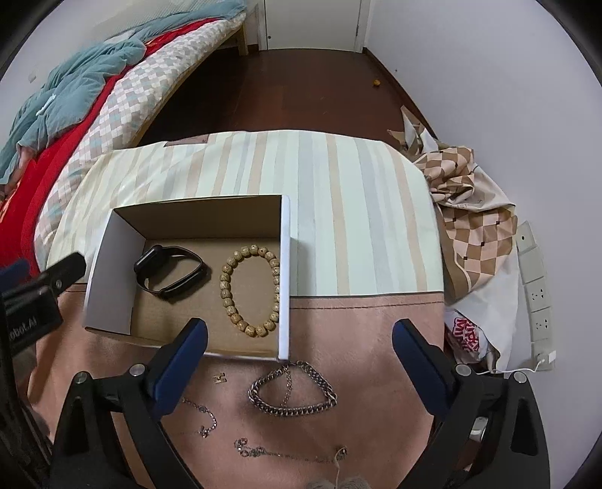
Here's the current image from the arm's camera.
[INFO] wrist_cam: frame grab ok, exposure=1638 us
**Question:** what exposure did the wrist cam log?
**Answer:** The log shows an exposure of 1638 us.

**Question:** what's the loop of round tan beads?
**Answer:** It's a beaded bracelet.

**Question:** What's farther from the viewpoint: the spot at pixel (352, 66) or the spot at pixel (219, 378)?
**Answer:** spot at pixel (352, 66)

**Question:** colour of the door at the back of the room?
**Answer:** white

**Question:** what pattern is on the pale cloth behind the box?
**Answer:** It has stripes running along it.

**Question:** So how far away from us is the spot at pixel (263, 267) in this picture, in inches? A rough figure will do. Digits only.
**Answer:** 9

